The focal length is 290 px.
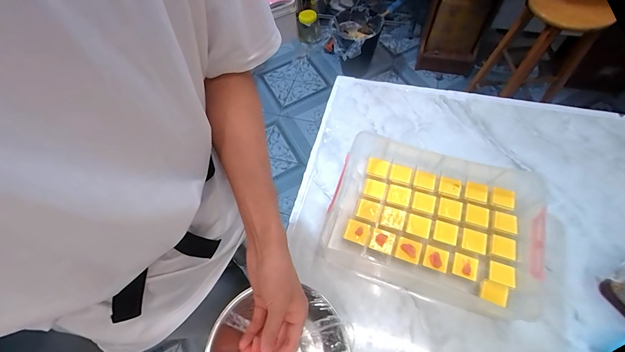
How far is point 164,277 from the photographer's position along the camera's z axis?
14.70 inches

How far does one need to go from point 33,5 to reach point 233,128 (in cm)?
23.0

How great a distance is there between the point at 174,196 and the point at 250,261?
14.9 cm

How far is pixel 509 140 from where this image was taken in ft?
2.107

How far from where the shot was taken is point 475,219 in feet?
1.759

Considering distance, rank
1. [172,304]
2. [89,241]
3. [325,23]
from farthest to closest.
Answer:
[325,23] → [172,304] → [89,241]

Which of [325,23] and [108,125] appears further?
[325,23]

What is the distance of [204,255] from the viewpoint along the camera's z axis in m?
0.394

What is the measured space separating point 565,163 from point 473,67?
1.293m

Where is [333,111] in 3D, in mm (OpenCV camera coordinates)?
(54, -165, 730)

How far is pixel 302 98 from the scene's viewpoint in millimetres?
1812

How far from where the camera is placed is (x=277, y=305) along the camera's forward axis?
1.163ft

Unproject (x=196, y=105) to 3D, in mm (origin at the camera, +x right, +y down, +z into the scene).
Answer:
(-119, -72, 293)

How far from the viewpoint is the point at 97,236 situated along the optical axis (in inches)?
8.99

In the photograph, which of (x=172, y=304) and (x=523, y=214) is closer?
(x=172, y=304)

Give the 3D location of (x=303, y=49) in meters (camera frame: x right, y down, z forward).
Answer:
(-0.058, -0.841, 1.905)

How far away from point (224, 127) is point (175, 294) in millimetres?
252

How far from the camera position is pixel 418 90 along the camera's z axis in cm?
73.6

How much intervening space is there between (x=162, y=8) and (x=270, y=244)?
0.268 metres

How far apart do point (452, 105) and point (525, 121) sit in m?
0.161

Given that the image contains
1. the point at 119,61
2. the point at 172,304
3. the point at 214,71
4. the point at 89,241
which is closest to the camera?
the point at 119,61

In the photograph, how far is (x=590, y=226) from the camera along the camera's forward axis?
55.0 centimetres
